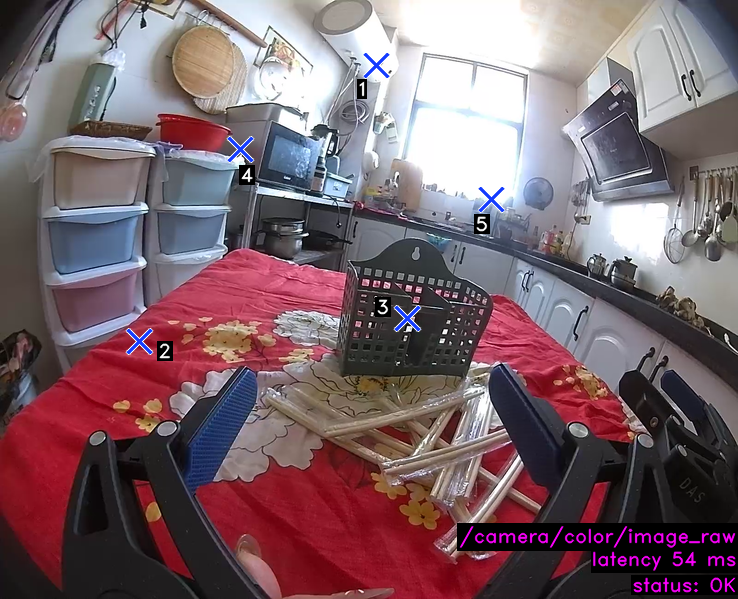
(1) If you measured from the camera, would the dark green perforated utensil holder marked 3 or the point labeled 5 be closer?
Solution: dark green perforated utensil holder marked 3
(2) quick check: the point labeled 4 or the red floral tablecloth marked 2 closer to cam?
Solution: red floral tablecloth marked 2
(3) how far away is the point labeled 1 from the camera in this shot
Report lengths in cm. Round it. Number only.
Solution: 167
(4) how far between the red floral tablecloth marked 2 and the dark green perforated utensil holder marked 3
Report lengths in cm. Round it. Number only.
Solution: 32
